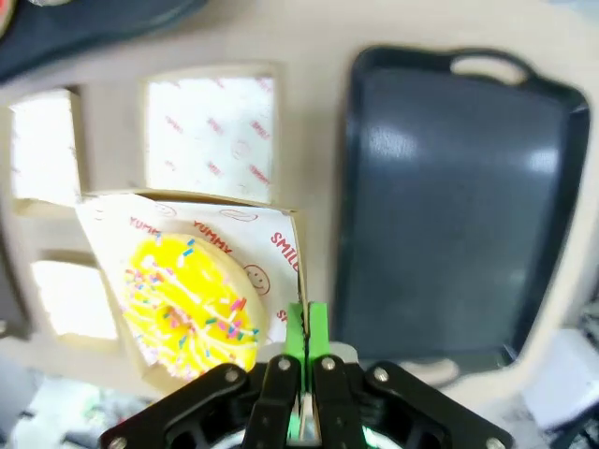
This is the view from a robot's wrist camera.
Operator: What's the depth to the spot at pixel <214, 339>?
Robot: approx. 163mm
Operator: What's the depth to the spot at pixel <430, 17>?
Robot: approx. 263mm
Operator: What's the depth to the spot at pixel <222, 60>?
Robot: approx. 287mm
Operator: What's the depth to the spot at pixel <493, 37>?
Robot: approx. 265mm
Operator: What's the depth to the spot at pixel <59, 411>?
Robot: approx. 559mm
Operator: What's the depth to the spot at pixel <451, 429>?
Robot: approx. 71mm
